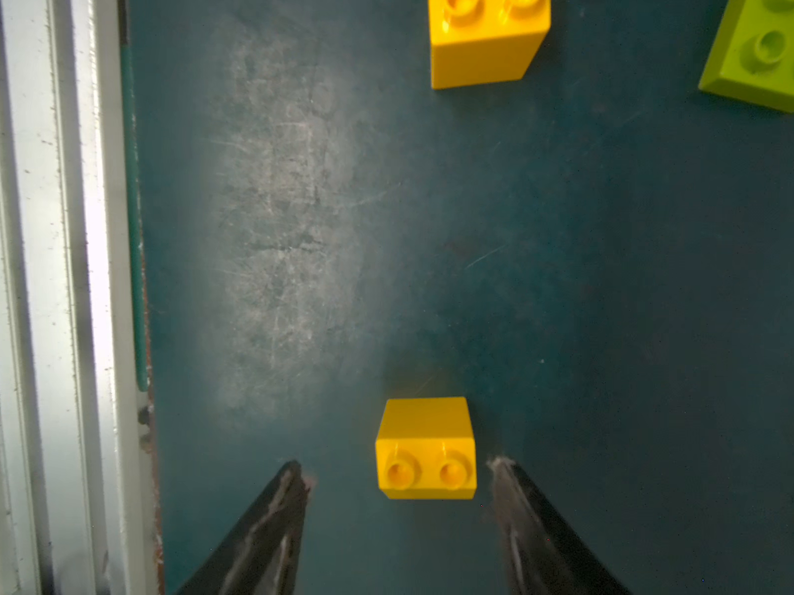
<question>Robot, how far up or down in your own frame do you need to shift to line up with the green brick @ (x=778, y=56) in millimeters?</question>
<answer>up 103mm</answer>
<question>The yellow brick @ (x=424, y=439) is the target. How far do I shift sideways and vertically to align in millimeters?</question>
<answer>right 7mm / up 7mm</answer>
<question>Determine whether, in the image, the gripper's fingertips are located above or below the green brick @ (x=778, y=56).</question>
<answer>below</answer>
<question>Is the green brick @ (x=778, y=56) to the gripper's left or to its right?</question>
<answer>right</answer>
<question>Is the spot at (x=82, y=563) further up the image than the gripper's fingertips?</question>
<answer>no</answer>
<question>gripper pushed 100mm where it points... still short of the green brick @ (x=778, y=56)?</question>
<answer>no</answer>
